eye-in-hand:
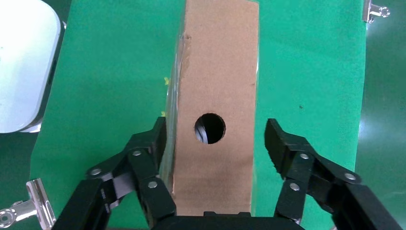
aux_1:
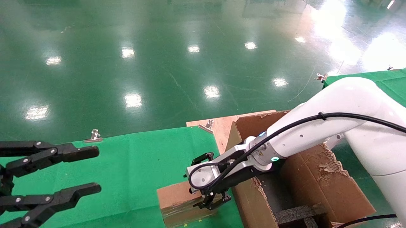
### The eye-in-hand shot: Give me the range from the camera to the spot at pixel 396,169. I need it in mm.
419

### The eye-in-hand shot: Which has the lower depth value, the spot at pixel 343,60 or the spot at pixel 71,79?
spot at pixel 71,79

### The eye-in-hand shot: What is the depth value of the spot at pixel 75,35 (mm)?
328

